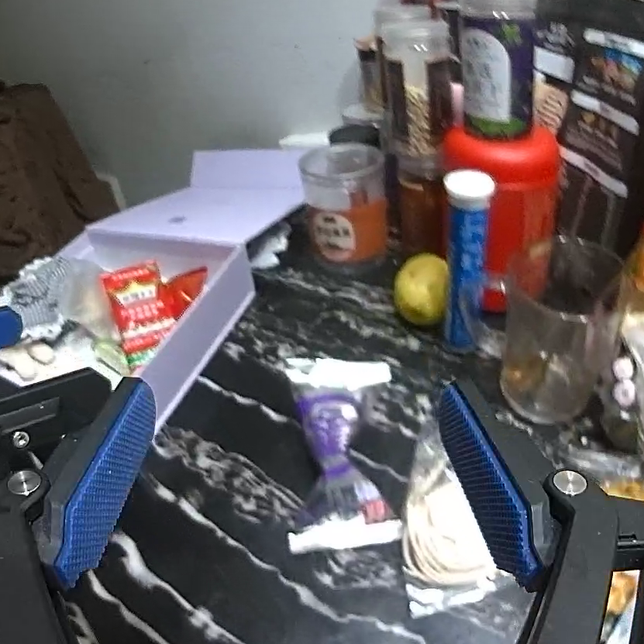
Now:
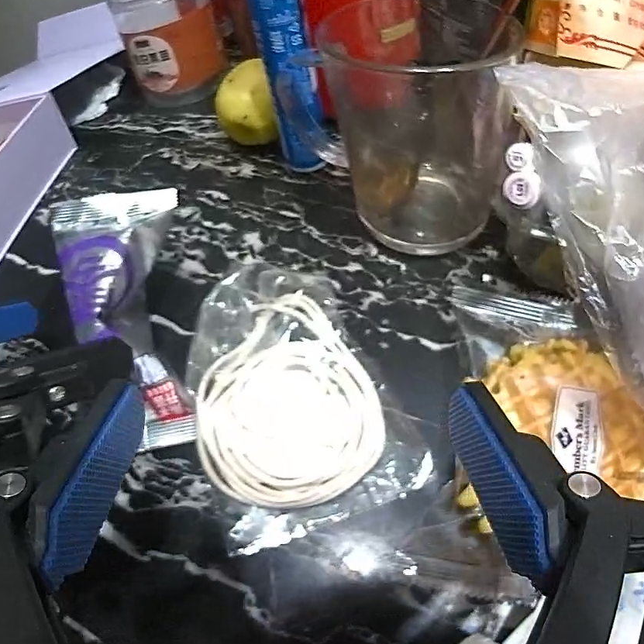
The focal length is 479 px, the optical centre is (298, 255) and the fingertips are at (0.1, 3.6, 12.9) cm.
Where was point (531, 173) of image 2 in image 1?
[629, 382]
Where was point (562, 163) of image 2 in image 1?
out of view
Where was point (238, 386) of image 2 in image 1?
[434, 506]
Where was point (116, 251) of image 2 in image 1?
[351, 407]
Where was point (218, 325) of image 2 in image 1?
[423, 468]
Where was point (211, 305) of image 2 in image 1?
[419, 455]
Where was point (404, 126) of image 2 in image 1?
[554, 343]
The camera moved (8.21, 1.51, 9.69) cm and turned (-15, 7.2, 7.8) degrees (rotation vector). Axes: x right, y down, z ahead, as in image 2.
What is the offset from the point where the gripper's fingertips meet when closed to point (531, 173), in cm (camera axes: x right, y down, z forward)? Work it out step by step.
Match in image 1: (629, 382)
Lens distortion: too large to triangulate
Depth by eye ≈ 14.2 cm
Right of the camera ≈ 7.6 cm
Down from the camera ≈ -2.7 cm
From the fingertips = (right, down, depth) - fingertips = (7.6, -2.7, 14.2) - (0.1, 3.6, 12.9) = (7.5, -6.3, 1.3) cm
Between the fingers? no
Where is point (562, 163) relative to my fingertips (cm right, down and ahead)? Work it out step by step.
Match in image 1: out of view, so can't triangulate
Depth by eye ≈ 11.4 cm
Right of the camera ≈ 7.2 cm
Down from the camera ≈ -2.5 cm
From the fingertips = (right, down, depth) - fingertips = (7.2, -2.5, 11.4) - (0.1, 3.6, 12.9) = (7.1, -6.1, -1.5) cm
Between the fingers? no
